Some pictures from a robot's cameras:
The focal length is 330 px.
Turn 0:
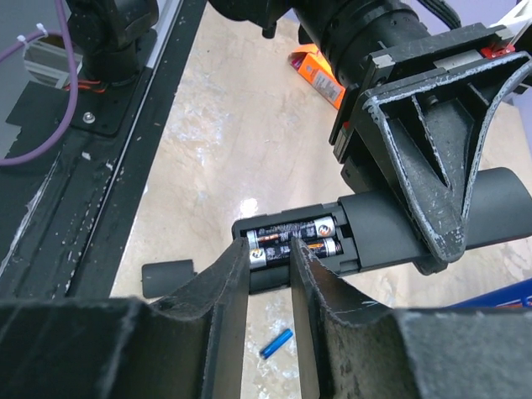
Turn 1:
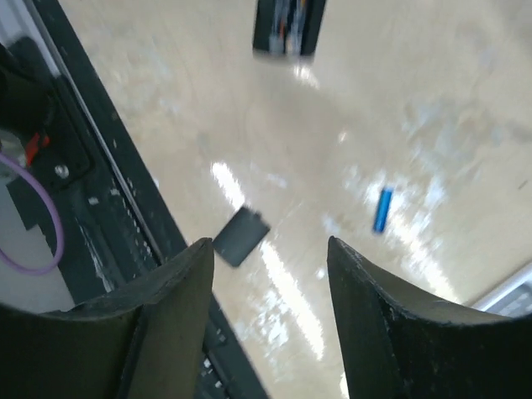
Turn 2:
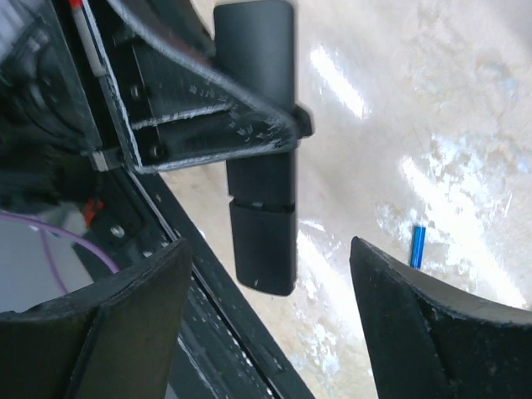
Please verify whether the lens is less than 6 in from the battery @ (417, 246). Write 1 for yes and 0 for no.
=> 0
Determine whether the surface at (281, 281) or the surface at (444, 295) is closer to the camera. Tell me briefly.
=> Should be the surface at (444, 295).
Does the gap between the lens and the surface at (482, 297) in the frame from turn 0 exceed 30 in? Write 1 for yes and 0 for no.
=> 0
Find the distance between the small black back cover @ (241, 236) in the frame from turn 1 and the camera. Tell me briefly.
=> Roughly 13.2 in from the viewpoint.
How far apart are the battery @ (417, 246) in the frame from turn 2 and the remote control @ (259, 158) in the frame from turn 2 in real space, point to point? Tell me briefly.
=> They're about 8.9 in apart.
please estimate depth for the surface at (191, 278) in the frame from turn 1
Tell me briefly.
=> Depth: 4.2 in.
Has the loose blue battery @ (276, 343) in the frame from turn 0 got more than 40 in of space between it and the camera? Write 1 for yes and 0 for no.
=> 0
